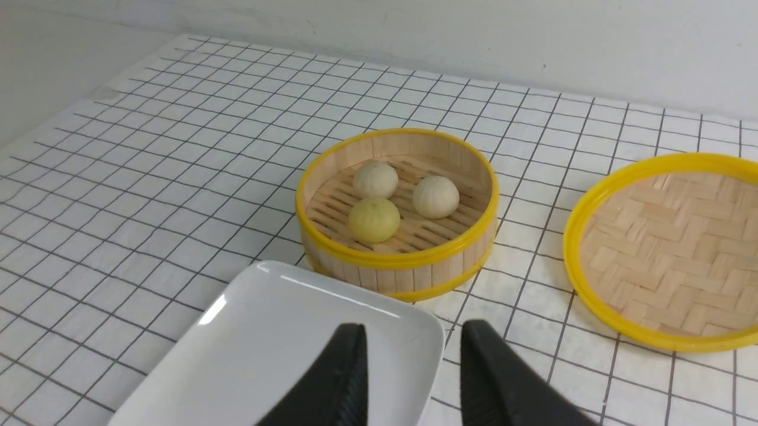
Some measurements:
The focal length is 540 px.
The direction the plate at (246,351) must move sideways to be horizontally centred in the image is right.
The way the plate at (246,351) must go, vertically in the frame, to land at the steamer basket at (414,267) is up.
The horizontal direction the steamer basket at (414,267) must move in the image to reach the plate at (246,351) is left.
